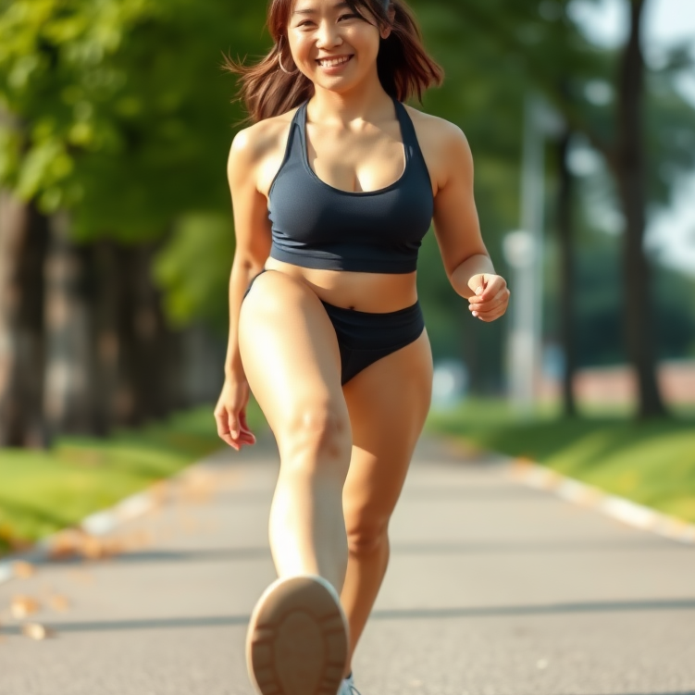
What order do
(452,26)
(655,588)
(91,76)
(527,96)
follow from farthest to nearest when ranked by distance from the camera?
(527,96), (452,26), (91,76), (655,588)

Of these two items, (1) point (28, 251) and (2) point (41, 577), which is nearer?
(2) point (41, 577)

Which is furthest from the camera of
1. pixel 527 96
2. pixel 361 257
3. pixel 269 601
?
pixel 527 96

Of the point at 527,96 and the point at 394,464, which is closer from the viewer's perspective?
the point at 394,464

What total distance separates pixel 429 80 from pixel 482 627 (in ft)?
12.3

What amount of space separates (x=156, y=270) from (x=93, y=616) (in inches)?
1122

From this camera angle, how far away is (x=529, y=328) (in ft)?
148

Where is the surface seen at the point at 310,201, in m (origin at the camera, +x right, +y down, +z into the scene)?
(-0.09, -0.37, 4.21)

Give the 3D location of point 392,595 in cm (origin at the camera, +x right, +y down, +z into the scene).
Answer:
(25, 136, 917)

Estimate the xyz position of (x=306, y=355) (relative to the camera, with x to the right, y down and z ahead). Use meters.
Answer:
(-0.10, 0.02, 4.07)

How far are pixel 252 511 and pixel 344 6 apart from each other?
37.5ft

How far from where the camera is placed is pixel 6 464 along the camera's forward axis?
18145mm

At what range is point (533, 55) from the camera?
25199 millimetres

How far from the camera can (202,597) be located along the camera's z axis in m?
9.13

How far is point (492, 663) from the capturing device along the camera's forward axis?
6.78 meters

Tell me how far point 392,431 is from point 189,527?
9456 mm

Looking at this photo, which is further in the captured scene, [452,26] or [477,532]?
[452,26]

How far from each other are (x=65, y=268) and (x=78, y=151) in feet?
25.0

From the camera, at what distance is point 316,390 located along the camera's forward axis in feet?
13.1

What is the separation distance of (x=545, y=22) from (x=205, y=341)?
128 ft

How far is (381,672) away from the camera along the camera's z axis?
6.61 metres

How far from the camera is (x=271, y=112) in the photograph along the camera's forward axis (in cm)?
471

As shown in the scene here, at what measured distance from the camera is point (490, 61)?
2703 cm
